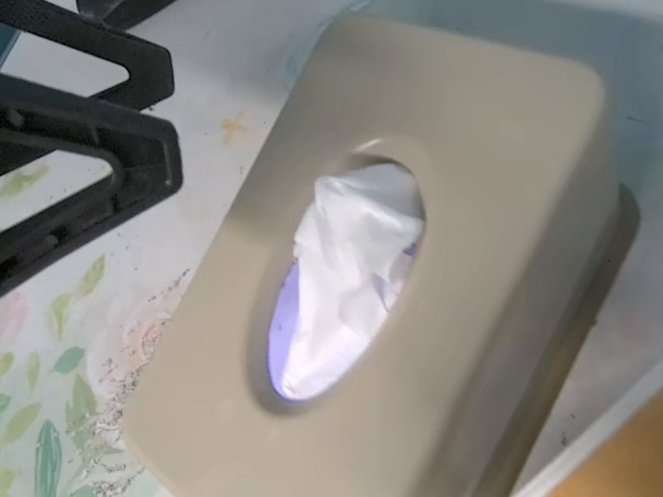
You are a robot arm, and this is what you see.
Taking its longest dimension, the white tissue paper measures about 7 cm.
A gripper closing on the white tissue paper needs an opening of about 3 cm.
